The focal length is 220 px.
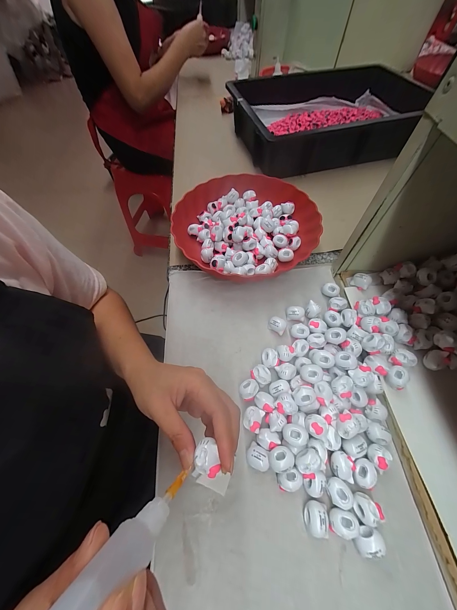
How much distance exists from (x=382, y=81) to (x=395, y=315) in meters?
0.731

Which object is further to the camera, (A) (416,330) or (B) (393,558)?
(A) (416,330)

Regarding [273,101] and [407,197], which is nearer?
[407,197]

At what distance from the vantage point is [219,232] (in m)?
0.367

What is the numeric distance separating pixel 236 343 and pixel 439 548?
0.270 metres

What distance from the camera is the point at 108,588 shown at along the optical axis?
97mm

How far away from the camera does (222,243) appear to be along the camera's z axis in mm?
375

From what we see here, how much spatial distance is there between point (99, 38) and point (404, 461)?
3.543 feet

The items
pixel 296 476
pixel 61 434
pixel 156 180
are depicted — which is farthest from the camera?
pixel 156 180

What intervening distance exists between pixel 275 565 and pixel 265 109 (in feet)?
2.904

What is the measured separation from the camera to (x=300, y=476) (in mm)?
223

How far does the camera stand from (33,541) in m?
0.170

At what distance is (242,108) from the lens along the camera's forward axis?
1.626 ft

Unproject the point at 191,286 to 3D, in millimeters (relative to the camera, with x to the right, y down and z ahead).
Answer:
(-60, -30, 358)

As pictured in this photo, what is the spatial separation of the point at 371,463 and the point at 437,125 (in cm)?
31.5

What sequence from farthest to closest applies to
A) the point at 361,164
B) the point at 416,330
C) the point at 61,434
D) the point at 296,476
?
1. the point at 361,164
2. the point at 416,330
3. the point at 296,476
4. the point at 61,434

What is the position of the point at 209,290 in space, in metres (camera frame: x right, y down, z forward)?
(-0.031, -0.023, 0.354)

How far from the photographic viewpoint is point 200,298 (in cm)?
34.7

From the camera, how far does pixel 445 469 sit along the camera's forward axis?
0.228 meters

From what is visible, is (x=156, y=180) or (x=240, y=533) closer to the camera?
(x=240, y=533)

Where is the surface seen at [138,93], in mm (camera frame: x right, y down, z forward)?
(-276, -647, 672)

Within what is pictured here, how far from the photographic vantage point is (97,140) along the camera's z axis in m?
0.863

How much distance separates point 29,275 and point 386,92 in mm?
960
